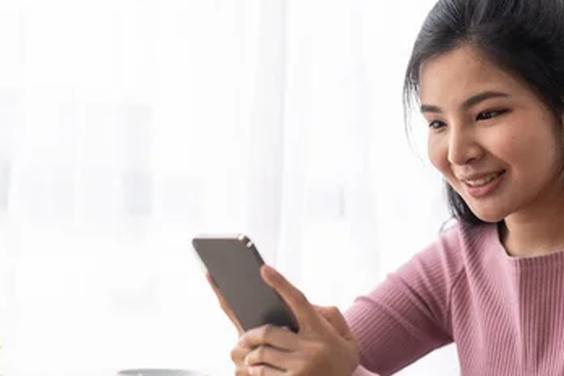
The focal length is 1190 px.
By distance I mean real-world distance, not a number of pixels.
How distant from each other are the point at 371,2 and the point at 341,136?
333 mm

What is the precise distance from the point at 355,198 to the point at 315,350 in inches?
61.6

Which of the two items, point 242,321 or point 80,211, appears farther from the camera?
point 80,211

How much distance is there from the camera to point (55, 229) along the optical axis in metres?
2.24

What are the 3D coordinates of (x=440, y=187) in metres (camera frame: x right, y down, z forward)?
(0.37, 0.00, 2.81)

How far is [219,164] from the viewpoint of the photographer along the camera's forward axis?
2.48 metres

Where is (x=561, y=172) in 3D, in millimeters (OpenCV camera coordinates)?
(369, -20, 1573)

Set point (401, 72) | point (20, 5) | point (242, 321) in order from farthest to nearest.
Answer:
point (401, 72), point (20, 5), point (242, 321)

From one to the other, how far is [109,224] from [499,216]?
97cm

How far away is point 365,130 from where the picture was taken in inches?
108

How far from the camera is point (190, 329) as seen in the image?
2408 mm

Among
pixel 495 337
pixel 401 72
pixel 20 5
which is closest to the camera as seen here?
pixel 495 337

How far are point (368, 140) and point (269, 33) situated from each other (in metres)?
0.38

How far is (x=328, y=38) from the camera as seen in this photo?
8.81 feet

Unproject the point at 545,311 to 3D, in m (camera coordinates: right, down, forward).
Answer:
(0.34, 0.16, 1.51)

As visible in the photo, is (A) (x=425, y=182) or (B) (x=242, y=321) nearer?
(B) (x=242, y=321)

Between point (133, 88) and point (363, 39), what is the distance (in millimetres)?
642

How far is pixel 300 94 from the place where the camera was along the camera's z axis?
2634 millimetres

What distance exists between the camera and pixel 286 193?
2607mm

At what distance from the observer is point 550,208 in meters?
1.57

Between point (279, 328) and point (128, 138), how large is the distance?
117 cm

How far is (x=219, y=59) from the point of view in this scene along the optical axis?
8.11ft
